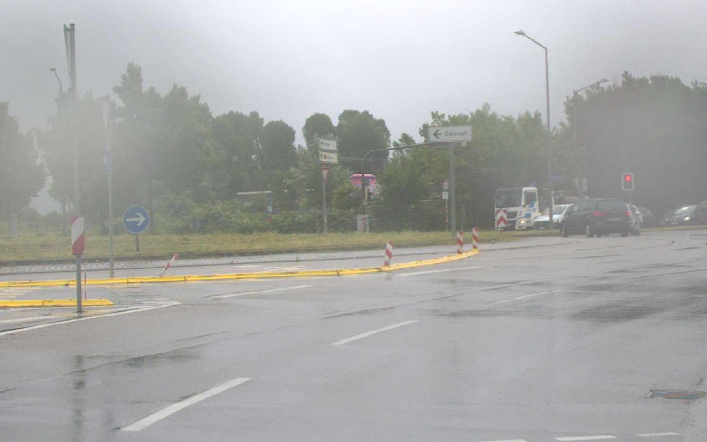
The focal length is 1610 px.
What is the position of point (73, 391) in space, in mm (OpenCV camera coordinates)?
(-3620, 2182, 20765)

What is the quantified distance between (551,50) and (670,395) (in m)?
33.1

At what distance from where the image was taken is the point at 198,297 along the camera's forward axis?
23.1 metres

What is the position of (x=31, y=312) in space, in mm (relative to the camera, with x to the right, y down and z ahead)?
(-4151, 1175, 20761)

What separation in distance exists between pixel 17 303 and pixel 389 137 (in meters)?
24.7

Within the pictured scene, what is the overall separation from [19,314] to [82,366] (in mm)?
1062

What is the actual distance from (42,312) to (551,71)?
1052 inches

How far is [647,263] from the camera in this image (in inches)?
1241

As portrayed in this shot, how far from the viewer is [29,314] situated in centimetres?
2075

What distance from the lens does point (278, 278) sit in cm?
2807

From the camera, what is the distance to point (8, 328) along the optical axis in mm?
18363

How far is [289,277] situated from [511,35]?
18926 mm

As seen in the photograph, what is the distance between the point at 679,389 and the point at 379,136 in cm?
3320

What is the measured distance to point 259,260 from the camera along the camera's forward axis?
1306 inches

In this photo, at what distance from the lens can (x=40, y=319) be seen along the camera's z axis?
65.0ft

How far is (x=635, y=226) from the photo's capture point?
218ft

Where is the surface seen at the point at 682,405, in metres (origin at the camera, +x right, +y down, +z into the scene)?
(2.45, 1.36, 11.99)

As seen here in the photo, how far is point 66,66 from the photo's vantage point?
20818mm
